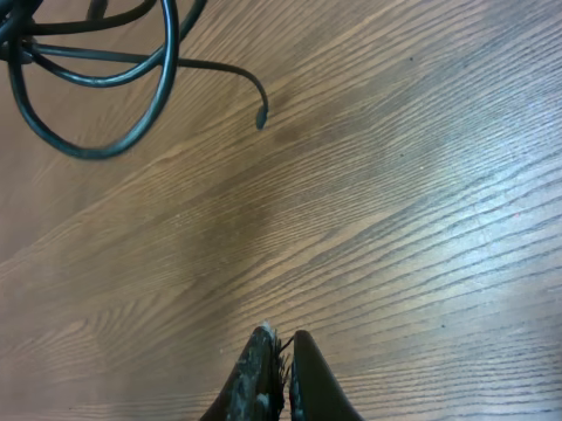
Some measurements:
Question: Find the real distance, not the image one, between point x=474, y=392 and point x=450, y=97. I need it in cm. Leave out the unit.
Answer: 21.4

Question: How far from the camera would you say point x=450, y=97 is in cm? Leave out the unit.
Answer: 28.1

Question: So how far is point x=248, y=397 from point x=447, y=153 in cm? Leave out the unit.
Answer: 26.5

